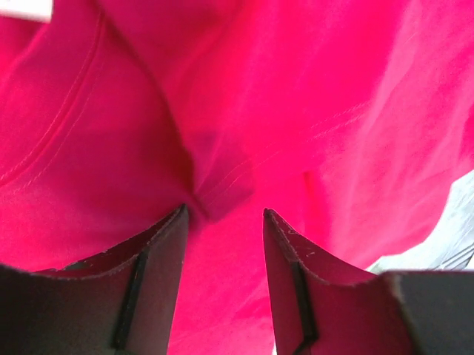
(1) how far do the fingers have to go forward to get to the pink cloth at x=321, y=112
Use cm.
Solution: The pink cloth at x=321, y=112: 3.3 centimetres.
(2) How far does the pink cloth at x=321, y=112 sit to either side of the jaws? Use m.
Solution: 0.047 metres right, approximately.
